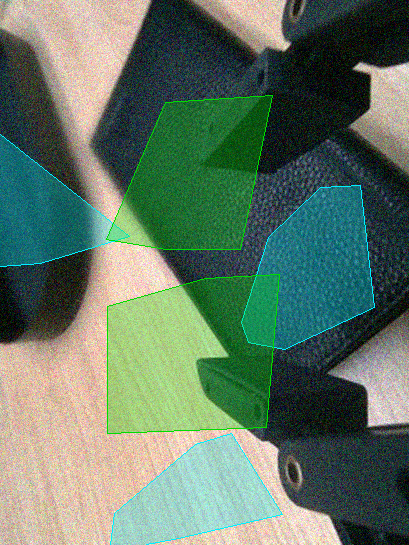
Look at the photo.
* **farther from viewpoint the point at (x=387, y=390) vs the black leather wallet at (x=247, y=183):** The black leather wallet at (x=247, y=183).
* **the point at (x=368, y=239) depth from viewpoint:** 12 cm.
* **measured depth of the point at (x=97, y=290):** 25 cm.
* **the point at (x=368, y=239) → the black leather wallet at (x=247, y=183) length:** 5 cm.
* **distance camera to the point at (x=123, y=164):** 21 cm.
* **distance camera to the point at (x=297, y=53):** 7 cm.
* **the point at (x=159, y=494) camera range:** 20 cm.
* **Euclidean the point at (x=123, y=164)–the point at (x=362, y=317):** 15 cm.
